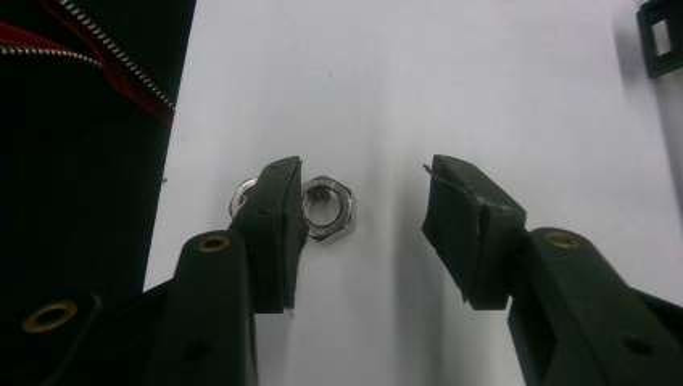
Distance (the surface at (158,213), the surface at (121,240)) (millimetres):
30
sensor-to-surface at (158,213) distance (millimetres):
140
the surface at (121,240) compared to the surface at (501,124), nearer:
surface at (501,124)
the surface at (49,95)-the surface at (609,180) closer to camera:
surface at (609,180)
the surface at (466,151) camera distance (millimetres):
127
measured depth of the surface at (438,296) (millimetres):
115
